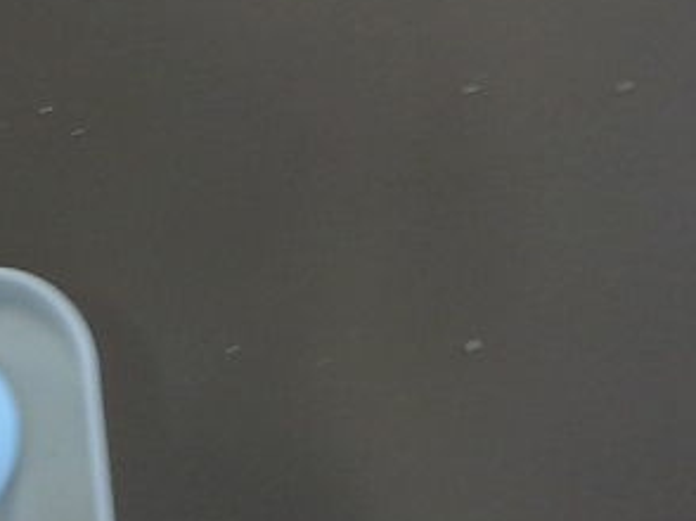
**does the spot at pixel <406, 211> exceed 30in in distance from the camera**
Nope

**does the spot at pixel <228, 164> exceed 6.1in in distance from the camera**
Yep

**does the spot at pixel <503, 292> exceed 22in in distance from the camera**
Nope

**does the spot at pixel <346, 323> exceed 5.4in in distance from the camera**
Yep

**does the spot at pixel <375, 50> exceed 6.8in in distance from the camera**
Yep

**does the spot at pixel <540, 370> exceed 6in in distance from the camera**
Yep

